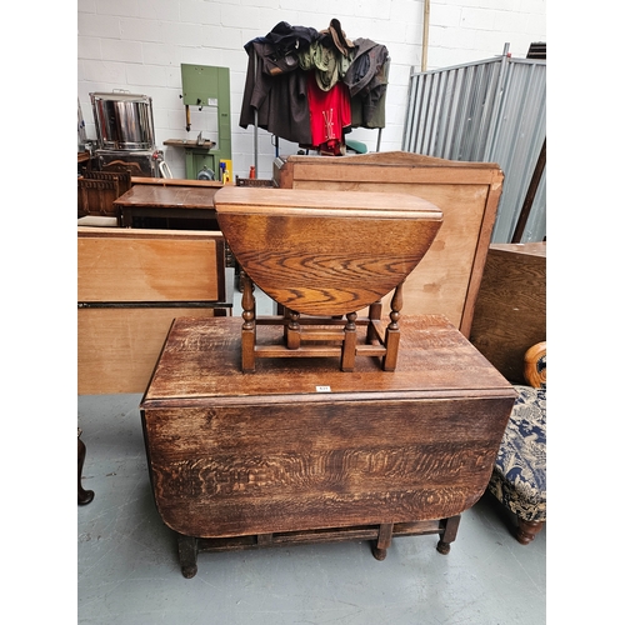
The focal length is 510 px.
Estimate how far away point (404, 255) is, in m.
1.25
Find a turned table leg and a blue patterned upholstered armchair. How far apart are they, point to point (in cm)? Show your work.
Turned table leg: at (81, 460), depth ≈ 160.0 cm
Blue patterned upholstered armchair: at (524, 451), depth ≈ 161.7 cm
Gap in the image plane ≈ 139.3 cm
Depth gap = 161.7 − 160.0 = 1.7 cm
Total distance = √(gap in the image plane² + depth gap²) = √(139.3² + 1.7²) = 139.3 cm
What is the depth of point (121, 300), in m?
1.75
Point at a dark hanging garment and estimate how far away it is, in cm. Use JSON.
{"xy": [278, 83], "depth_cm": 307.3}
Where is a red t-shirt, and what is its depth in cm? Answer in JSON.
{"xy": [328, 113], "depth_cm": 314.5}
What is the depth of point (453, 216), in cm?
195.6
